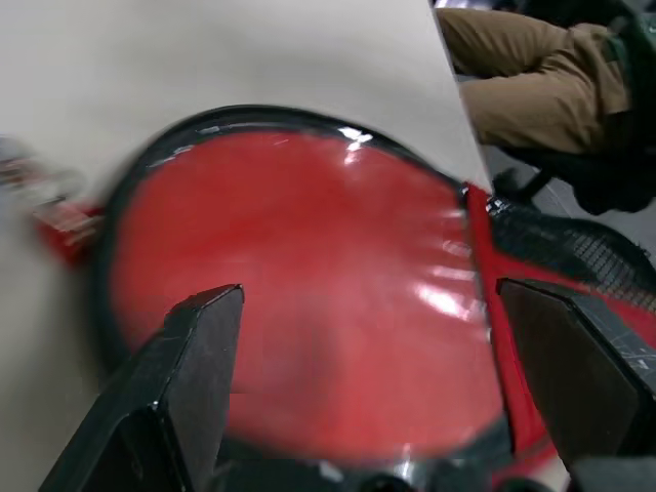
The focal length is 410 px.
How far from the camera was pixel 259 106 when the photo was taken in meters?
0.193

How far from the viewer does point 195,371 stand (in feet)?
0.225

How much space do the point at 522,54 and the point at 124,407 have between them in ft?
3.493

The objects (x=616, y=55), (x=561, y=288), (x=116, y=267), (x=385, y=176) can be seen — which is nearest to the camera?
(x=561, y=288)

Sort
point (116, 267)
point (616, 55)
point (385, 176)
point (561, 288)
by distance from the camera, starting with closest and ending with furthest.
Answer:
point (561, 288), point (116, 267), point (385, 176), point (616, 55)

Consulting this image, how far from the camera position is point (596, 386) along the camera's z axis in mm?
67

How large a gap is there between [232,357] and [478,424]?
0.335ft

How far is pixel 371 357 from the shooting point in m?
0.147

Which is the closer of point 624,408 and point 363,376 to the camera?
point 624,408

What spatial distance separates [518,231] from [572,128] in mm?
801

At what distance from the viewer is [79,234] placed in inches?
4.95

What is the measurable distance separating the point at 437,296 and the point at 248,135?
0.110 m

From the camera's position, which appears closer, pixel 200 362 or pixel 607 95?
pixel 200 362

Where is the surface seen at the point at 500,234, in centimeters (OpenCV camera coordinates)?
(8.7, -0.7, 20.4)

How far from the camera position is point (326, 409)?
0.129m

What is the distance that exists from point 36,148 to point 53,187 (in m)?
0.019

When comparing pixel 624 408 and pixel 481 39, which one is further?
pixel 481 39

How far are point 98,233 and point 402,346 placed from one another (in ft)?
0.372

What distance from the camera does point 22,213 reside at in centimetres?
12.2

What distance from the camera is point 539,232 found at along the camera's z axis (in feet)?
0.673

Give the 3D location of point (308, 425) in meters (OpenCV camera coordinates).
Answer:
(-0.006, 0.055, 0.123)

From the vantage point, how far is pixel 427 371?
0.152m

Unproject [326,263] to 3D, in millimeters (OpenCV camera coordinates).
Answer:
(-1, 7, 164)
